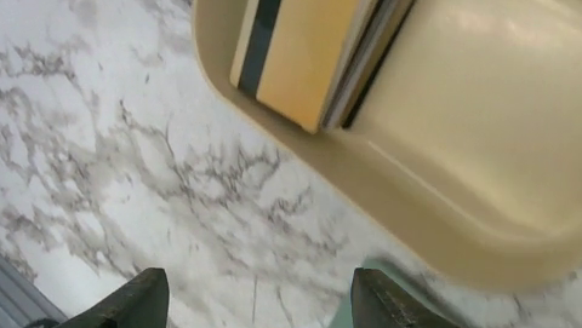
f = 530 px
- nearest pick (point column 7, row 28, point column 571, row 159): Point column 571, row 159
- farther from camera (point column 158, row 242 vs point column 211, row 41): Point column 158, row 242
- the credit cards at pixel column 319, row 11 distance from viewpoint: 21.1 cm
- point column 577, row 248 camera depth: 16.5 cm
- distance from camera to point column 47, row 206: 46.6 cm
